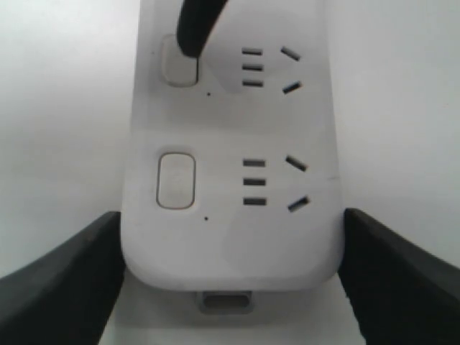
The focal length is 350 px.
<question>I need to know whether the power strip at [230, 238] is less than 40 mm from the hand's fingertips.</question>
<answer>yes</answer>
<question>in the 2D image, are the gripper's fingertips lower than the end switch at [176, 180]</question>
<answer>yes</answer>
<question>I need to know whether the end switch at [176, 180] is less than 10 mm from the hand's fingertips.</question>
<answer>no</answer>
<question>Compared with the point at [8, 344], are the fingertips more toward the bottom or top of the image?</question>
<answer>top</answer>
